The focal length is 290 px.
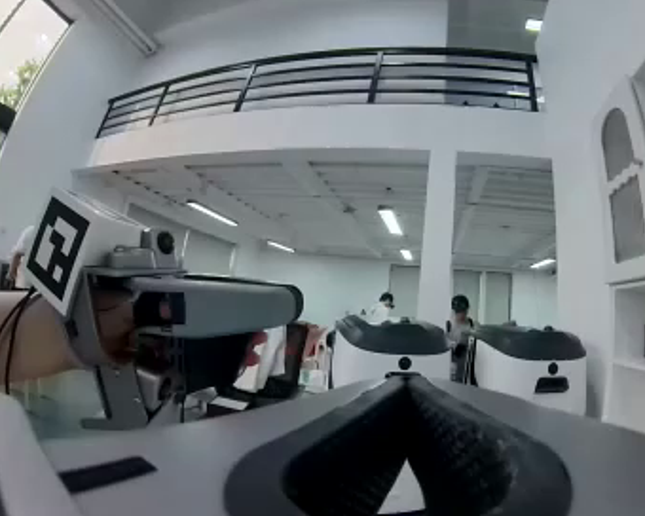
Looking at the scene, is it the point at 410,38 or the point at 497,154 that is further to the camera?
the point at 410,38

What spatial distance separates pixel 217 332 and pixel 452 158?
2179 millimetres

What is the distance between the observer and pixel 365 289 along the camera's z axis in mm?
5608

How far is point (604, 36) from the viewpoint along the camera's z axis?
75.1 cm

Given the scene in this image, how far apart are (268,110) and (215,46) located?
2.194 m

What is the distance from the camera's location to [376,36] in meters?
2.846

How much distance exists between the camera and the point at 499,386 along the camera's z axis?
3.325 ft

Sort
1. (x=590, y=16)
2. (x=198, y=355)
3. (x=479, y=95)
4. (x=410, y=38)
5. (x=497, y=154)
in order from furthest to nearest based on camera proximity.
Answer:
(x=410, y=38) → (x=479, y=95) → (x=497, y=154) → (x=590, y=16) → (x=198, y=355)

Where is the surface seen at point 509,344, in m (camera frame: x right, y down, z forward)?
(0.772, 0.394, 1.027)

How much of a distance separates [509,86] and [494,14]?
1.629 m

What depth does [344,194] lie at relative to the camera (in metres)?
3.777

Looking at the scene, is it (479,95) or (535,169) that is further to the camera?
(479,95)

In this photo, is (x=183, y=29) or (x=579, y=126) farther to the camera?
(x=183, y=29)

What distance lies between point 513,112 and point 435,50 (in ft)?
3.991

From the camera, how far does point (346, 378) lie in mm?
1183

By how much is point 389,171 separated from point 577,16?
2252 mm

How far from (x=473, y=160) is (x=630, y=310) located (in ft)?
5.658

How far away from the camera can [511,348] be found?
101.0cm

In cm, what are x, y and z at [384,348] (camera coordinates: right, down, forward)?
(23.3, 36.5, 111.5)

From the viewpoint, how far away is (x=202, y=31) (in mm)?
3910

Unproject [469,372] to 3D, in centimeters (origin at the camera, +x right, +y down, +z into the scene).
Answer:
(69.7, 59.5, 125.3)

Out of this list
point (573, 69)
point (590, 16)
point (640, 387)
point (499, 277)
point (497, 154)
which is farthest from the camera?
point (499, 277)

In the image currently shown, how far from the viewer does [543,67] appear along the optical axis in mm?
1667
